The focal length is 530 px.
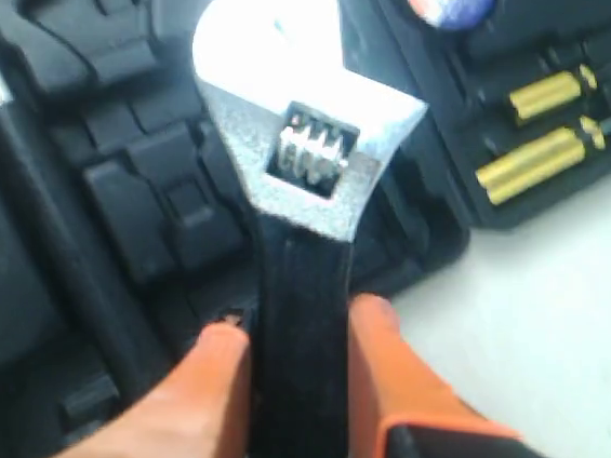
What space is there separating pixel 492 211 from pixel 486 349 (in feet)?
0.25

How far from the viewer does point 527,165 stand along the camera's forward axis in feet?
0.92

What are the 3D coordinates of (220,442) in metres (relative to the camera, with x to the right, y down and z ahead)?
(-0.012, 0.030, 0.078)

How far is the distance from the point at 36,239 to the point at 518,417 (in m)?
0.25

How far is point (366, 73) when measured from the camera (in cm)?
23.9

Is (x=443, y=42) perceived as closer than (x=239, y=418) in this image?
No

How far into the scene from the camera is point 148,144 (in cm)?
21.8

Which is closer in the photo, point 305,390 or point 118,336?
point 305,390

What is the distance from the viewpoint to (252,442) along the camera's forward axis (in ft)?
0.38

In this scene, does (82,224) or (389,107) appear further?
(82,224)

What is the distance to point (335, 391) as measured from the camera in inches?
4.62

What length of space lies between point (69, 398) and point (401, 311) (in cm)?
15.8

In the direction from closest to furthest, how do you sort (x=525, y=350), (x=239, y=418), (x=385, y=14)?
(x=239, y=418) < (x=385, y=14) < (x=525, y=350)

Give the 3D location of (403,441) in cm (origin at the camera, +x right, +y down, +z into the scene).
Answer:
(1.3, 2.7, 7.1)

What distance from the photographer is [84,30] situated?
212 millimetres

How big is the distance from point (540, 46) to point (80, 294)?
0.25 m

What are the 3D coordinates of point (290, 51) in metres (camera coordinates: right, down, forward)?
(-0.003, -0.036, 0.107)

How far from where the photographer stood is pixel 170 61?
0.22 metres

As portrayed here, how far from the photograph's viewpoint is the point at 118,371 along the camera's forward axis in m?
0.21

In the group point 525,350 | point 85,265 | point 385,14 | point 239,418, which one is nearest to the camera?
point 239,418

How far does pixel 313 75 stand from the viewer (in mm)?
109

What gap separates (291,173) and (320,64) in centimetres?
2.4

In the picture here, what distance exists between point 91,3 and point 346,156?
0.511 feet
